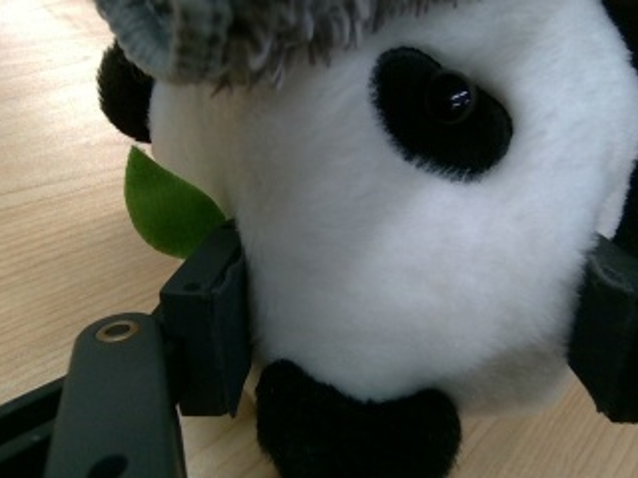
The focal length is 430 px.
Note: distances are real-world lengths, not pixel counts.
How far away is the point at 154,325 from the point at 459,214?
0.055 meters

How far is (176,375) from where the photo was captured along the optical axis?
72 mm

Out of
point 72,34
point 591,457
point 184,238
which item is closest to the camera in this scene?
point 184,238

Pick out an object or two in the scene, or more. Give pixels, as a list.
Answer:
- green leaf [166, 208]

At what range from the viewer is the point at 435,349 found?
0.072 m

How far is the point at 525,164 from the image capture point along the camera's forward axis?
0.256 feet

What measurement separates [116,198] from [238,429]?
95 mm

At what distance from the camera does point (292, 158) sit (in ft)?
0.268

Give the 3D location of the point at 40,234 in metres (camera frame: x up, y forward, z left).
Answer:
(0.002, 0.150, 0.092)

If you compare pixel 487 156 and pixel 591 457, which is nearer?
pixel 487 156

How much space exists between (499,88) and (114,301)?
0.410ft

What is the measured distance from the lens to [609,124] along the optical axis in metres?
0.079

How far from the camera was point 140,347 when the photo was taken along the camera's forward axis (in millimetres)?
66

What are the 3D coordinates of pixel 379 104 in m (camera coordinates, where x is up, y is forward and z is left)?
(0.024, 0.077, -0.011)

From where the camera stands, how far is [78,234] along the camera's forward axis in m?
0.153

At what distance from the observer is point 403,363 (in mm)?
73

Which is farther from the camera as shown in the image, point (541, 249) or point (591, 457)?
point (591, 457)
